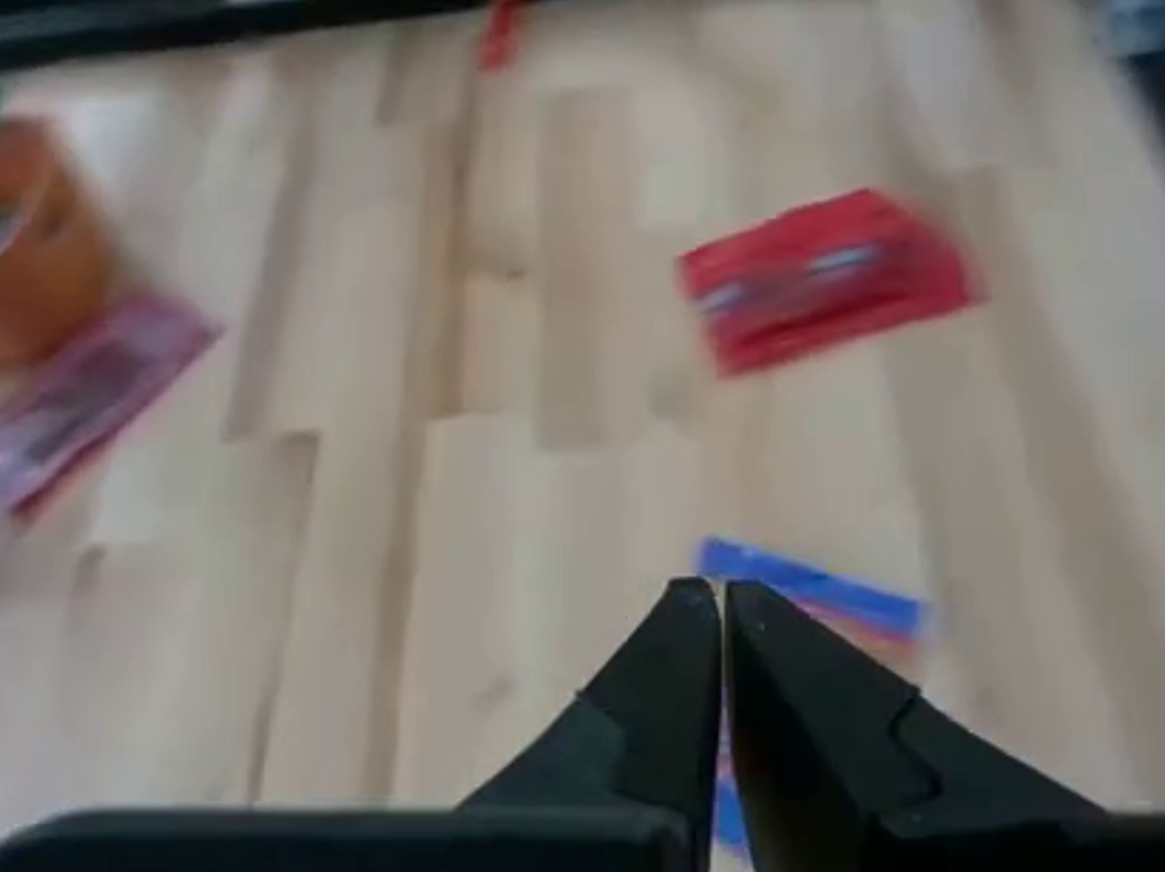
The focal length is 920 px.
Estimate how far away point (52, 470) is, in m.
0.36
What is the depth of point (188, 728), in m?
0.30
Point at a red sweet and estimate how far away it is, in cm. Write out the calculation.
Pixel: (839, 274)
Edges: (701, 311), (946, 238)
Size in pixels = sqrt((946 - 701)^2 + (311 - 238)^2) = 256 px
Actual size: about 10.4 cm
Depth = focal length * actual size / size in pixels = 920 * 10.4 / 256 = 37.4 cm
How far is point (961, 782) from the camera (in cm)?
6.1
